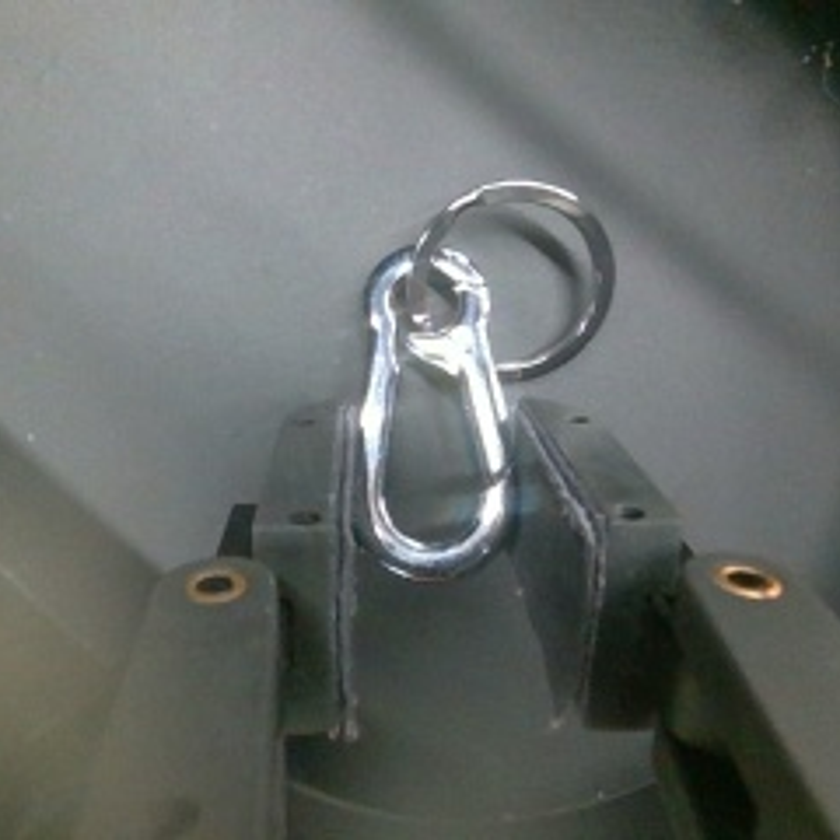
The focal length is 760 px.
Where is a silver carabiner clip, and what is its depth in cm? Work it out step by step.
Position in the image: (453, 348)
Edge pixels: (360, 418), (507, 410)
Apparent size = sqrt((507 - 360)**2 + (418 - 410)**2) = 147 px
Physical size ~ 1.9 cm
Depth = focal length * physical size / apparent size = 760 * 1.9 / 147 = 9.8 cm
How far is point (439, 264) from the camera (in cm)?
11.5
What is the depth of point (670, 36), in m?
0.120
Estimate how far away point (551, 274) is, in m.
0.121
